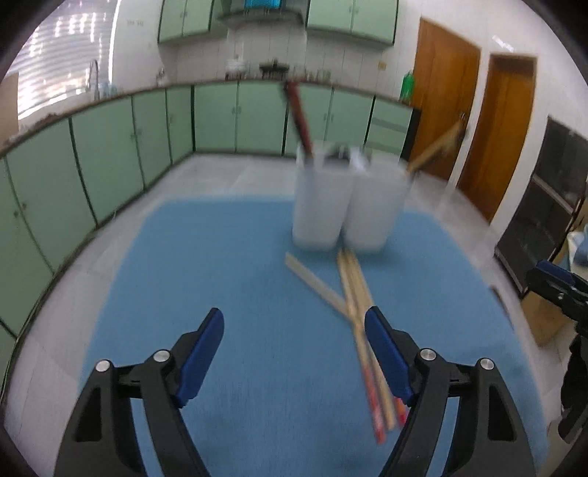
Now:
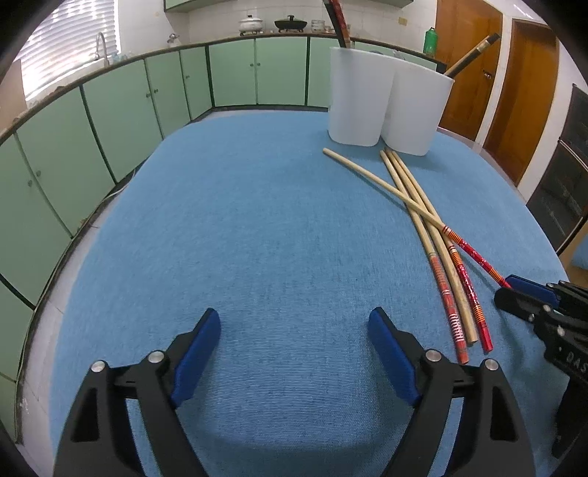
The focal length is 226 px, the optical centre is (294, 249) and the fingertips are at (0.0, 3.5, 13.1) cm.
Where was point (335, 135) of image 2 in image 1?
[297, 239]
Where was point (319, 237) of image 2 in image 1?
[274, 349]
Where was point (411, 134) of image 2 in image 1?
[369, 233]
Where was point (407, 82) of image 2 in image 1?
[365, 191]
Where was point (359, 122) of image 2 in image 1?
[320, 228]
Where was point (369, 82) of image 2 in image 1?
[329, 196]
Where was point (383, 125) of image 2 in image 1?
[342, 227]
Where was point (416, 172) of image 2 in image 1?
[369, 271]
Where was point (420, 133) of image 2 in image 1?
[377, 232]
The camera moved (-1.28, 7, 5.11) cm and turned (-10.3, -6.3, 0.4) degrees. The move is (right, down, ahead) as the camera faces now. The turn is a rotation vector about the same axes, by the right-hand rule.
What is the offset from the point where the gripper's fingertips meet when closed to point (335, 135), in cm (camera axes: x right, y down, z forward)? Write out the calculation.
Match in image 1: (297, 239)
Lens distortion: too large to triangulate
Depth ~ 25.0 cm
Right of the camera ~ 5.1 cm
Down from the camera ~ -14.0 cm
From the fingertips = (right, down, depth) - fingertips = (5.1, -14.0, 25.0) - (0.0, 3.5, 13.1) = (5.1, -17.5, 11.9) cm
Would closing now pinch that exact spot? no
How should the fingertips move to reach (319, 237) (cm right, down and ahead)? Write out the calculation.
Match in image 1: (274, 349)
Lens distortion: too large to triangulate
Depth ~ 15.9 cm
Right of the camera = (x - centre x) * depth / focal length = (319 - 294) * 15.9 / 226 = 1.8 cm
Down from the camera = (y - centre y) * depth / focal length = (237 - 249) * 15.9 / 226 = -0.8 cm
From the fingertips = (right, down, depth) - fingertips = (1.8, -0.8, 15.9) - (0.0, 3.5, 13.1) = (1.8, -4.3, 2.8) cm
Would closing now pinch that exact spot? no
